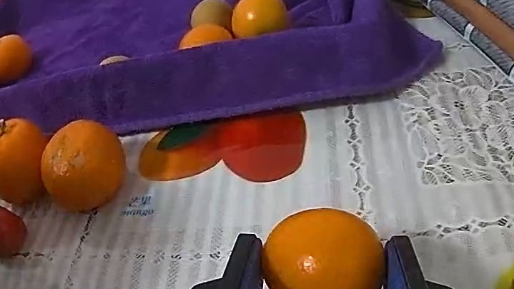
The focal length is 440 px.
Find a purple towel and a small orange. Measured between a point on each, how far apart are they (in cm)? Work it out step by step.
Purple towel: pixel (348, 44), depth ≈ 20.0 cm
Small orange: pixel (324, 264), depth ≈ 10.4 cm
Gap across the image ≈ 7.4 cm
Depth gap = 20.0 - 10.4 = 9.6 cm
Total distance = √(gap across the image² + depth gap²) = √(7.4² + 9.6²) = 12.1 cm
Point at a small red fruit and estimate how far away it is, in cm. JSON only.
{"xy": [2, 232], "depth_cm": 15.5}
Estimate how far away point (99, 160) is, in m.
0.171
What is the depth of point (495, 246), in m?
0.150
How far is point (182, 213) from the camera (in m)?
0.177
